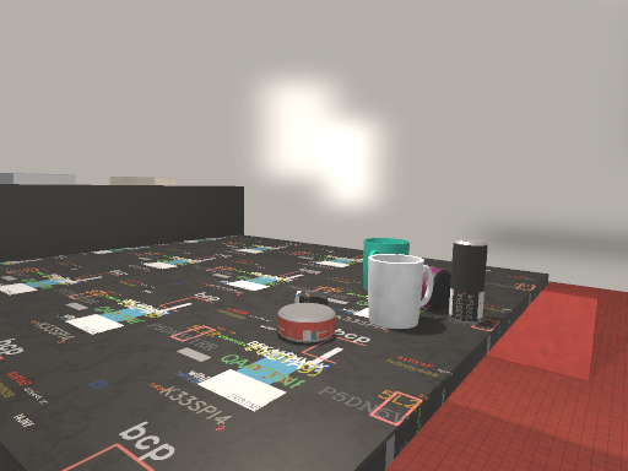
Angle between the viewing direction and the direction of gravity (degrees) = 83
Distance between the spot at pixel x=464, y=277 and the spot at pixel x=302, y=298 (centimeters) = 28.2
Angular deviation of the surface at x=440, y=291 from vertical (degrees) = 0
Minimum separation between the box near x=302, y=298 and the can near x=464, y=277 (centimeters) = 21.2
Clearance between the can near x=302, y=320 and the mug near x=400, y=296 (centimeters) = 7.1
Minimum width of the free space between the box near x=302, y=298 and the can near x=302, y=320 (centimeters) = 9.9
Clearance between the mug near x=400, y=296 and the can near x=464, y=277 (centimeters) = 2.8
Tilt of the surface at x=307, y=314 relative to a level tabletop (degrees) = 2
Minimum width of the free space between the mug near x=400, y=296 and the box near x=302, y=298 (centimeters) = 8.9
